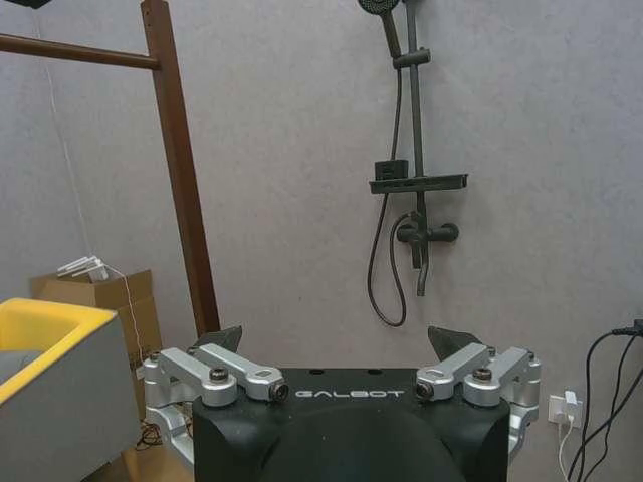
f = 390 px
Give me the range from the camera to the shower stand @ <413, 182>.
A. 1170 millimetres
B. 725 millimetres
A. 1170 millimetres
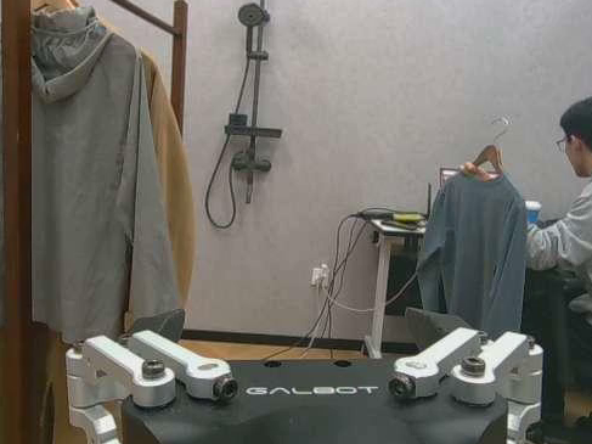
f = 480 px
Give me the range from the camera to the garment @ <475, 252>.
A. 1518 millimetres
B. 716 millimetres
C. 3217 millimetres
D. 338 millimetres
A. 1518 millimetres
